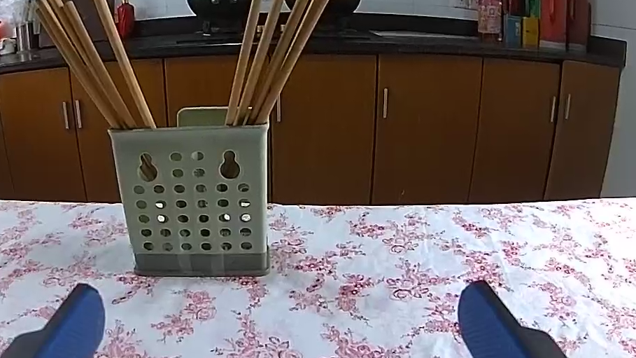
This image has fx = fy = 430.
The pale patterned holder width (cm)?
12.6
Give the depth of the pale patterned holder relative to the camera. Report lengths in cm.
34.9
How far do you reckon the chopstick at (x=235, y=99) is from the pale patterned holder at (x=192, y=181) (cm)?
8.0
